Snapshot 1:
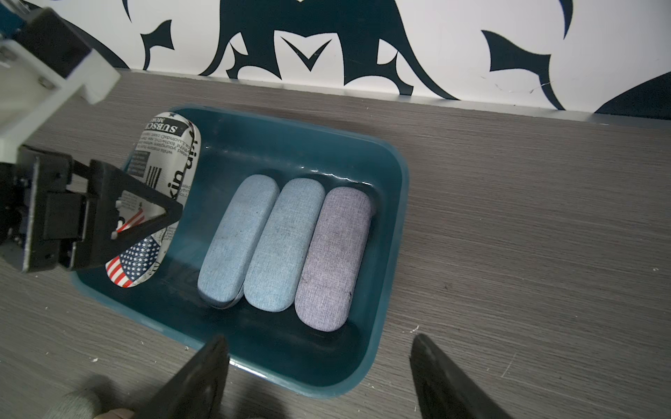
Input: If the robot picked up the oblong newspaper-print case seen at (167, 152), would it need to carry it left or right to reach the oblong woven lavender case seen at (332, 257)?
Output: Right.
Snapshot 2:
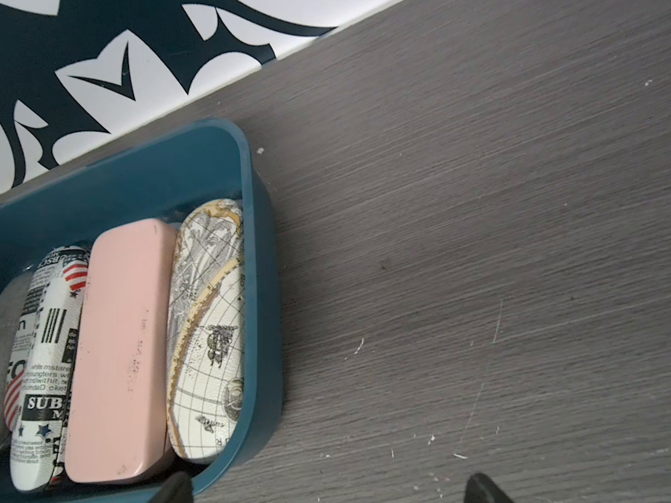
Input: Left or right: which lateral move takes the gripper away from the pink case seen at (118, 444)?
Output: Right.
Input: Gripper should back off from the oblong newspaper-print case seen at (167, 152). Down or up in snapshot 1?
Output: Down.
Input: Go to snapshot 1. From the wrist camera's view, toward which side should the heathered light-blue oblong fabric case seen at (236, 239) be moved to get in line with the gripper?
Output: Right.
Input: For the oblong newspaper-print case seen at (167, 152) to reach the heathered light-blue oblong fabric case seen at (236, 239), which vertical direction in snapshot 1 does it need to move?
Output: Down.
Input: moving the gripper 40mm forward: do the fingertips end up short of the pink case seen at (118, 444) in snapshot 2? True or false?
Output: True.
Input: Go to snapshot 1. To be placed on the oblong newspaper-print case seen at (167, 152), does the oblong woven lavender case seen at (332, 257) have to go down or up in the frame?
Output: Up.
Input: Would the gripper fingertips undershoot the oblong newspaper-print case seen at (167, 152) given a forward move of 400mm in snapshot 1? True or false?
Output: False.
